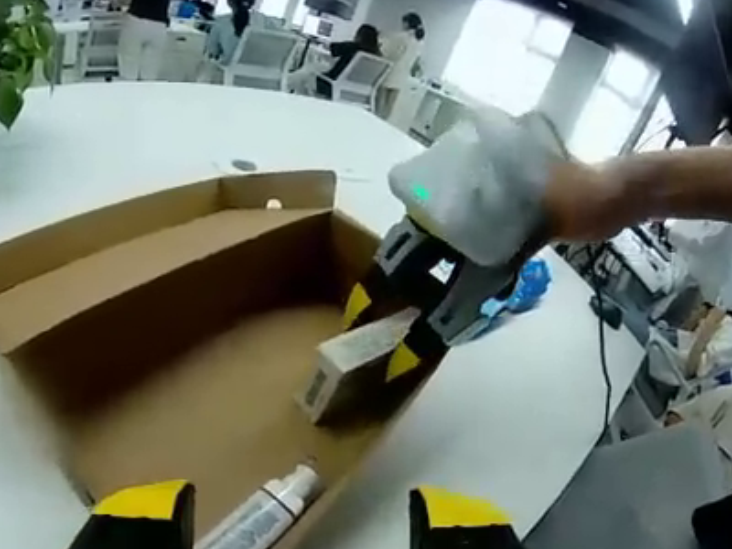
**The spot at (271,97) and the spot at (564,48): which of them is farther from the lens?
Options: the spot at (564,48) | the spot at (271,97)**
the spot at (564,48)

**Tell me how far into the scene the spot at (606,202) sits, measured from the camera.
Options: 13 centimetres | 21 centimetres**
21 centimetres

**Do you think the spot at (540,28) or the spot at (171,94) is closer to the camera?
Options: the spot at (171,94) | the spot at (540,28)**
the spot at (171,94)

**Estimate depth: the spot at (451,392).
Options: 74 centimetres | 36 centimetres**
36 centimetres

**Tell me the distance from the camera to the spot at (383,262).
Options: 29 centimetres | 15 centimetres**
29 centimetres

**Estimate the true distance between the spot at (540,28) and the spot at (606,202).
Options: 514 centimetres | 875 centimetres**
514 centimetres

**Measure the spot at (451,392) to the spot at (564,48), straight line.
Options: 310 centimetres | 498 centimetres | 802 centimetres | 193 centimetres**
498 centimetres

